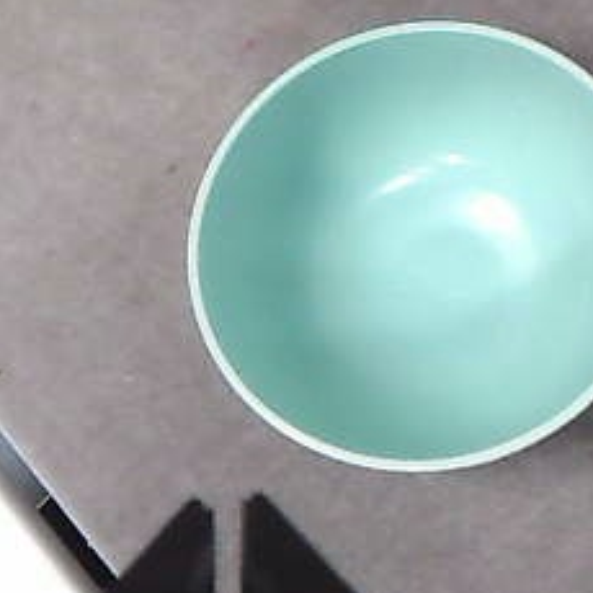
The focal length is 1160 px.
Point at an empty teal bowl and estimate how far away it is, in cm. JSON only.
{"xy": [429, 243], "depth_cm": 34.7}
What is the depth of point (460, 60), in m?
0.318
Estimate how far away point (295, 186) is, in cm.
33.9
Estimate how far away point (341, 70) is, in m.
0.319
